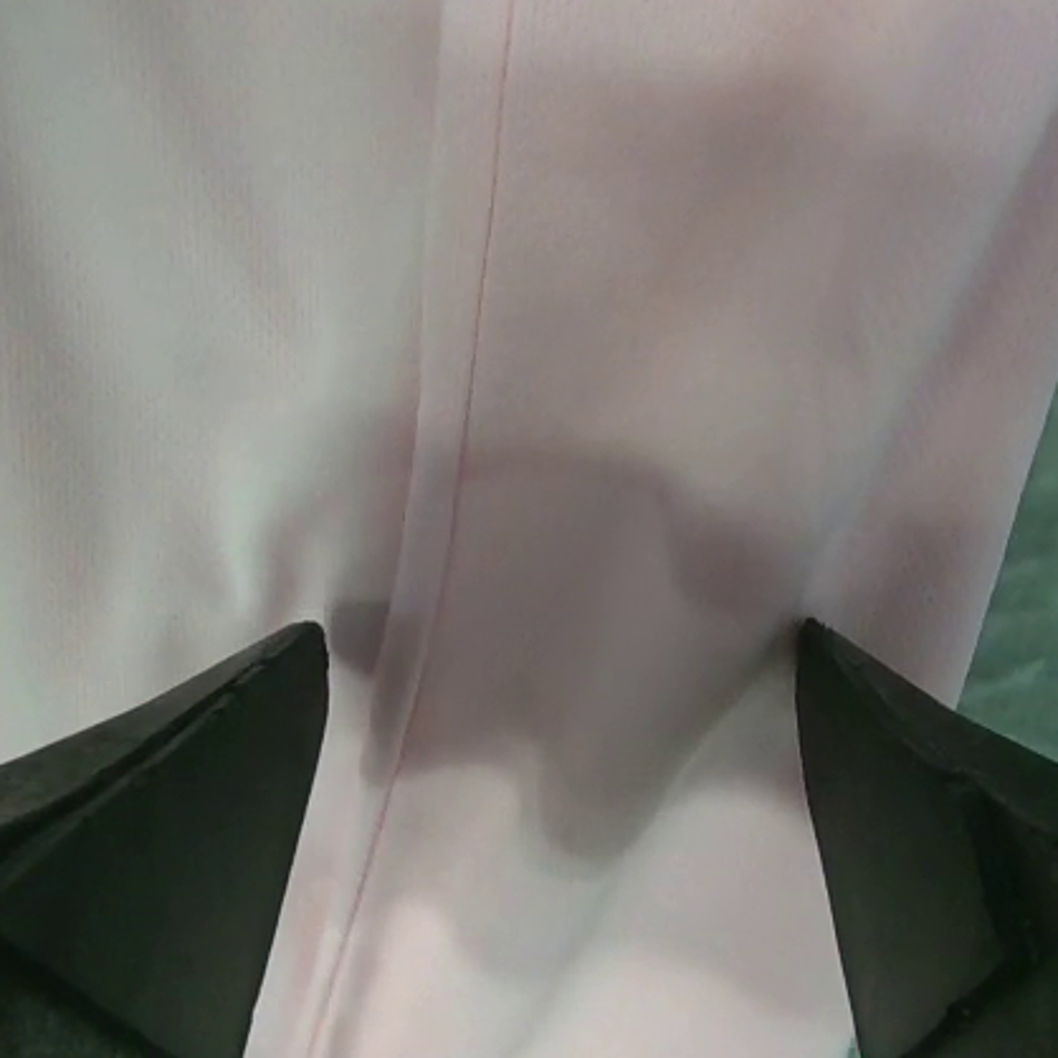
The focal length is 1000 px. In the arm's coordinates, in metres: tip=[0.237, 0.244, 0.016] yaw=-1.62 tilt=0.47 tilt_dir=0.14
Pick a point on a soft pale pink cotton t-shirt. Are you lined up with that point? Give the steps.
Soft pale pink cotton t-shirt: at (553, 310)
Where the gripper would land: (558, 643)
Error right in the picture: about 0.001 m
Error up in the picture: about 0.050 m
Picture right, in the arm's axes = (cos(yaw), sin(yaw)) = (cos(-1.62), sin(-1.62)) = (-0.049, -0.999)
Picture up, in the arm's axes = (-sin(yaw), cos(yaw)) = (0.999, -0.049)
Move = error right * picture right + error up * picture up = 0.001 * (-0.049, -0.999) + 0.050 * (0.999, -0.049) = (0.050, -0.003) m
Target = tip + move = (0.237, 0.244) + (0.050, -0.003) = (0.287, 0.241) m
Distance to move = sqrt(0.050^2 + (-0.003)^2) = 0.050 m
Lined up (within 0.02 m)? 0.050 >= 0.02, so no
